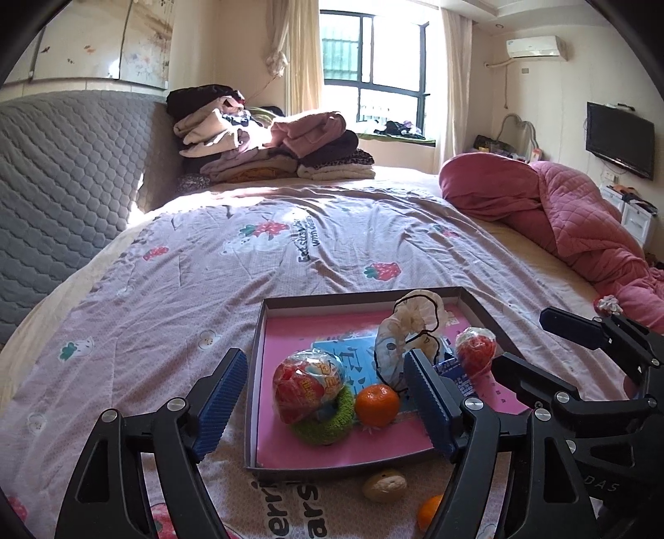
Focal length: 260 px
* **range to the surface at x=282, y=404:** 7.3in
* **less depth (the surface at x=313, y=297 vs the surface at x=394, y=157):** the surface at x=313, y=297
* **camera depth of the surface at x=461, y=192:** 30.2in
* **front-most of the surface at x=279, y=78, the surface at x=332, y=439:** the surface at x=332, y=439
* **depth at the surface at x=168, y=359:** 10.0in
